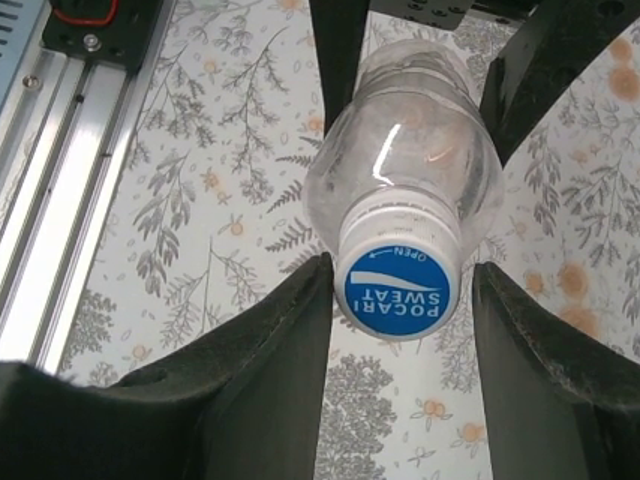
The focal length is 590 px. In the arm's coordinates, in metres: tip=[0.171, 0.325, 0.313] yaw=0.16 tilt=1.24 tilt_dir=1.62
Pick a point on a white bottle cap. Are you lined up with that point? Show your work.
White bottle cap: pixel (400, 257)
Spot straight below the gripper: (402, 274)
Error right in the picture ≈ -0.006 m
Error up in the picture ≈ 0.000 m
Picture right, in the arm's axes = (cos(yaw), sin(yaw)) = (cos(0.16), sin(0.16)) = (0.987, 0.159)
Picture up, in the arm's axes = (-sin(yaw), cos(yaw)) = (-0.159, 0.987)
Move = error right · picture right + error up · picture up = -0.006 · (0.987, 0.159) + 0.000 · (-0.159, 0.987) = (-0.006, -0.001) m
New position = tip + move = (0.171, 0.325) + (-0.006, -0.001) = (0.165, 0.324) m
Length of the move = √((-0.006)² + (-0.001)²) = 0.006 m
Lined up (within 0.02 m)? 0.006 < 0.02, so yes
